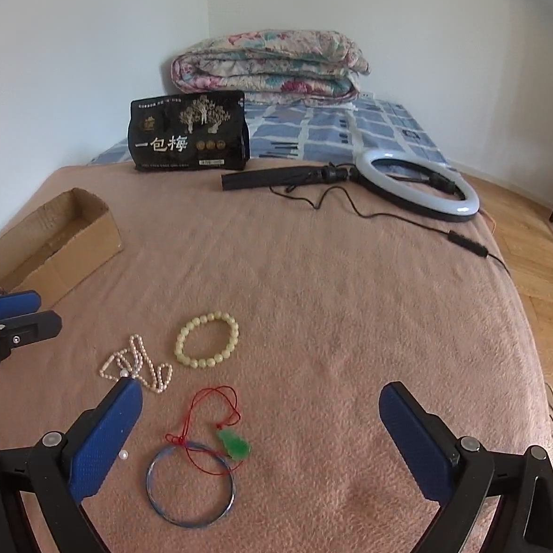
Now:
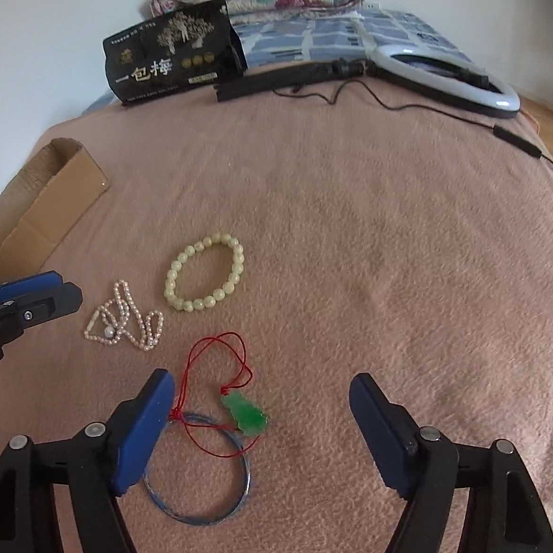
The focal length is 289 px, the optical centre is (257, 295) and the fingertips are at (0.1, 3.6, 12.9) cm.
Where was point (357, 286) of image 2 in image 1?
[319, 361]
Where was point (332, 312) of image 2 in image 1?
[299, 378]
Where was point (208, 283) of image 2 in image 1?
[209, 349]
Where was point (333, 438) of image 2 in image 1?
[297, 464]
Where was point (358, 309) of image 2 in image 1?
[319, 377]
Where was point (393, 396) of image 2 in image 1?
[341, 437]
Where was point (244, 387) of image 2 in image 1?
[233, 425]
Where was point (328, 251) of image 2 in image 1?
[301, 335]
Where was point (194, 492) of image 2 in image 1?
[190, 501]
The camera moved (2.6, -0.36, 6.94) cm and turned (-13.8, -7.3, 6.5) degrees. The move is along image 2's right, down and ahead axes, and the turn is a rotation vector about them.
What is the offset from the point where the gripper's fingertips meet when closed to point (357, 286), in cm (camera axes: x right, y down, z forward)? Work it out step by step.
In image 1: (319, 361)
Lens distortion: small
Without the rotation = (319, 361) rotated by (13.8, 7.3, -6.5) degrees = (360, 282)
Shift in y = 282 - 286 = -4 px, too small to triangulate
Depth by eye ≈ 17.2 cm
Right of the camera ≈ 6.2 cm
Down from the camera ≈ -0.6 cm
From the fingertips = (right, down, depth) - fingertips = (6.2, -0.6, 17.2) - (0.1, 3.6, 12.9) = (6.1, -4.2, 4.3) cm
Between the fingers? no
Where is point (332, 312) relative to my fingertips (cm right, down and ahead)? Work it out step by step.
In image 1: (299, 378)
Lens distortion: too large to triangulate
Depth by eye ≈ 16.8 cm
Right of the camera = (x - centre x) · depth / focal length = (332 - 257) · 16.8 / 289 = 4.4 cm
Down from the camera = (y - centre y) · depth / focal length = (312 - 295) · 16.8 / 289 = 1.0 cm
From the fingertips = (right, down, depth) - fingertips = (4.4, 1.0, 16.8) - (0.1, 3.6, 12.9) = (4.3, -2.6, 3.9) cm
Between the fingers? no
